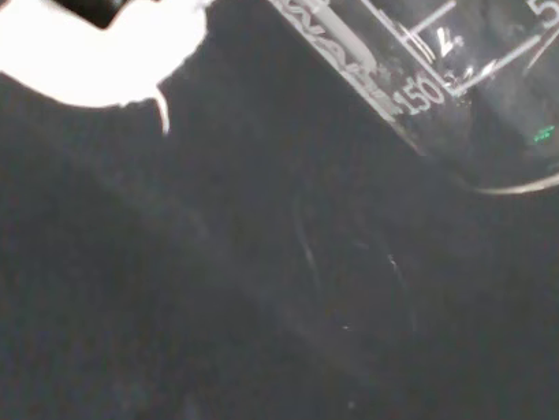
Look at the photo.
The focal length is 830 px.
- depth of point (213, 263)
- About 0.261 metres.
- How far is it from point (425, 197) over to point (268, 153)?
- About 0.065 metres.
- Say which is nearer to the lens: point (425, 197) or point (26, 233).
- Point (26, 233).
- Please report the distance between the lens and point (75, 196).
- About 0.242 metres.
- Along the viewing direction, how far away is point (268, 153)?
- About 0.271 metres.
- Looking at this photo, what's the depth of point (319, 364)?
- About 0.278 metres.
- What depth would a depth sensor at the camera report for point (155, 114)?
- About 0.254 metres.
